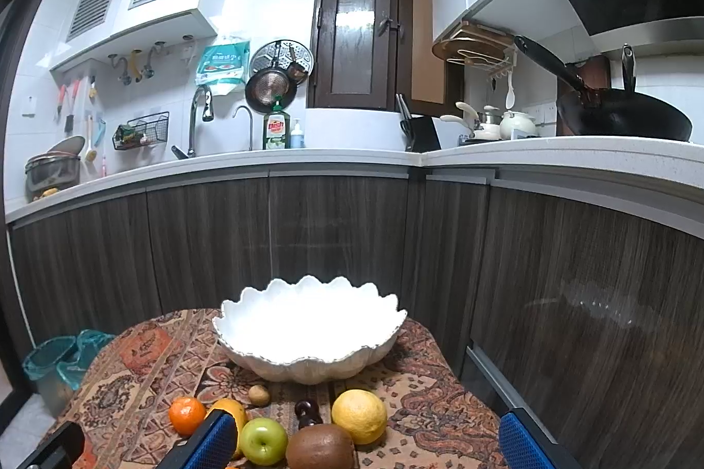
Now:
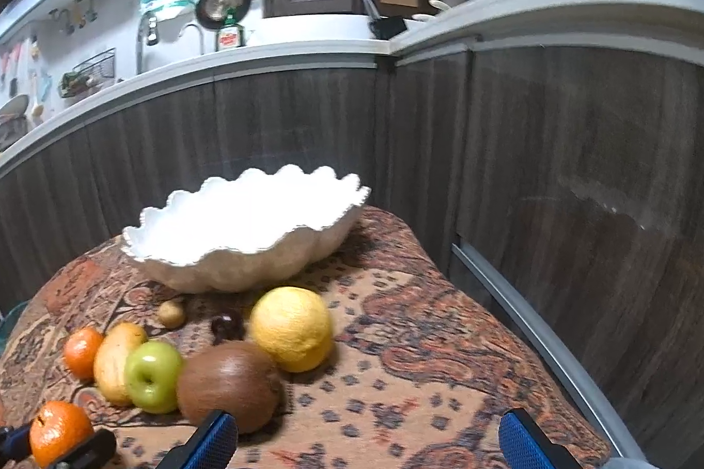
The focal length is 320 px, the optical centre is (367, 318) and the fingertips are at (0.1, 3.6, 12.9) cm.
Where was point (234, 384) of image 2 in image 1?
[332, 449]
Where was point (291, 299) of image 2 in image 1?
[364, 399]
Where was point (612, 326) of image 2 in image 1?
[579, 415]
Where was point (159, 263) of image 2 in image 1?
[260, 360]
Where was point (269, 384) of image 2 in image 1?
[351, 450]
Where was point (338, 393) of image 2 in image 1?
[388, 458]
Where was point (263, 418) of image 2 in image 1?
out of view
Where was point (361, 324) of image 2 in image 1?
[401, 415]
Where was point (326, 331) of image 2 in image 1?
[383, 420]
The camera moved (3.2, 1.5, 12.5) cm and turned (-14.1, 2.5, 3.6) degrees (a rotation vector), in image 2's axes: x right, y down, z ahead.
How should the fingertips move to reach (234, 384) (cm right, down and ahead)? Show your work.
Match in image 1: (332, 449)
Lens distortion: too large to triangulate
Depth by eye ≈ 15.2 cm
Right of the camera ≈ -6.9 cm
Down from the camera ≈ 3.4 cm
From the fingertips = (right, down, depth) - fingertips = (-6.9, 3.4, 15.2) - (0.1, 3.6, 12.9) = (-7.0, -0.2, 2.3) cm
If I closed now, would that point be between the fingertips? no
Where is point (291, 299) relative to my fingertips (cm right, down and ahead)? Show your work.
Match in image 1: (364, 399)
Lens distortion: small
Corrected for the turn = (364, 399) rotated by (14.1, -2.5, -3.6) degrees = (353, 319)
Shift in x = 353 - 291 = 62 px
Pixels from centre = 353 - 367 = -14 px
Depth = (focal length × move right - pixels from centre × move ahead) / shift = (320 × 3.2 - (-14) × 12.5) / 62 = (1024 - (-175)) / 62 = 1199 / 62 = 19.3 cm
Right of the camera = (x - centre x) × depth / focal length = (291 - 367) × 19.3 / 320 = -4.6 cm
Down from the camera = (y - centre y) × depth / focal length = (299 - 318) × 19.3 / 320 = -1.1 cm
From the fingertips = (right, down, depth) - fingertips = (-4.6, -1.1, 19.3) - (0.1, 3.6, 12.9) = (-4.7, -4.7, 6.4) cm
If I closed now, would that point be between the fingertips? no
